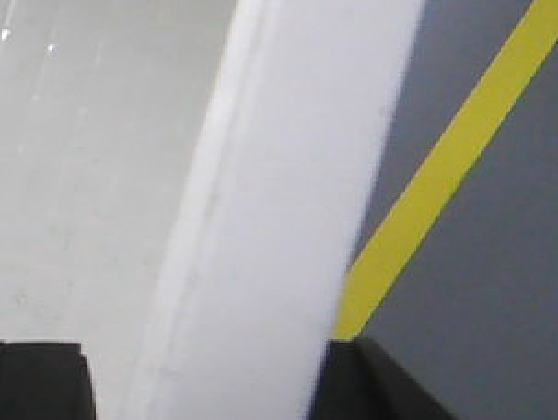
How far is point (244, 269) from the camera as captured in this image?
90 millimetres

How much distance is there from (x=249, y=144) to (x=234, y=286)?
14 mm

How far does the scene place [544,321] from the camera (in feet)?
3.462

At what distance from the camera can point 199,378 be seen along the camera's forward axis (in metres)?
0.089

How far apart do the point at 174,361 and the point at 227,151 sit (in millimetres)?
21

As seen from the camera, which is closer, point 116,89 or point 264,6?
point 264,6

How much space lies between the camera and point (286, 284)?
9.1 centimetres

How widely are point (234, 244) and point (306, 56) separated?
0.020 m

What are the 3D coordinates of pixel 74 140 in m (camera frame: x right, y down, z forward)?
(-0.073, -0.025, 0.321)

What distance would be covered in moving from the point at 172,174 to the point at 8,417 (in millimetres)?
229

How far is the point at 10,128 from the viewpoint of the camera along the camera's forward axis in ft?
1.068

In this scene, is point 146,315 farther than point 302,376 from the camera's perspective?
Yes

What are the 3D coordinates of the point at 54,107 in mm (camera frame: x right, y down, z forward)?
(-81, -37, 324)

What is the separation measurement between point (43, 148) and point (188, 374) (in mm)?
249

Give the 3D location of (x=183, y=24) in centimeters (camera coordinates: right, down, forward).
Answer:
(-3.4, -6.6, 32.0)

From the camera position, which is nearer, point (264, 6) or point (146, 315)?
point (264, 6)

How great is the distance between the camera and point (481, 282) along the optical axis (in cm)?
106.0

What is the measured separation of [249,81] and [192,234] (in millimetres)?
17

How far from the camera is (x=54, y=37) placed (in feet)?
1.067

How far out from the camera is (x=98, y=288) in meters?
0.317

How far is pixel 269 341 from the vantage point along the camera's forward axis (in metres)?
0.091
